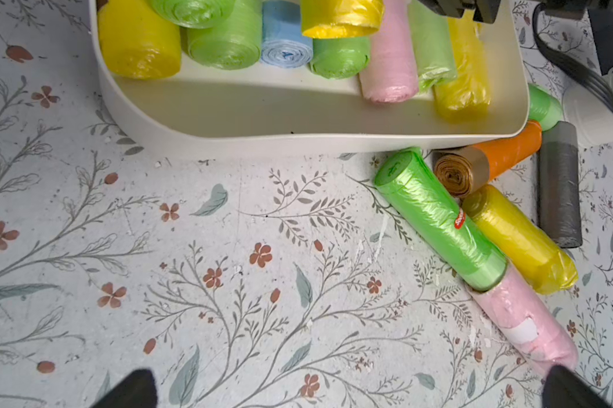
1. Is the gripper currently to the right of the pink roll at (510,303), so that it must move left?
no
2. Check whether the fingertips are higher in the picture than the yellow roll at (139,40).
no
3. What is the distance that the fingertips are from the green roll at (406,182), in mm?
237 millimeters
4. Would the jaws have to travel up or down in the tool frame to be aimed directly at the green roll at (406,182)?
down
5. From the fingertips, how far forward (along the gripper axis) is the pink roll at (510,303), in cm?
20.3 centimeters
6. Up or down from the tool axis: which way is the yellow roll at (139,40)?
up
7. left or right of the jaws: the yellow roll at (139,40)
left
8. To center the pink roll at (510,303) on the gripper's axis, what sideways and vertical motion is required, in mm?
right by 151 millimeters and down by 177 millimeters
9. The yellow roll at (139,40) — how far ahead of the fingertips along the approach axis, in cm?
16.5 centimeters
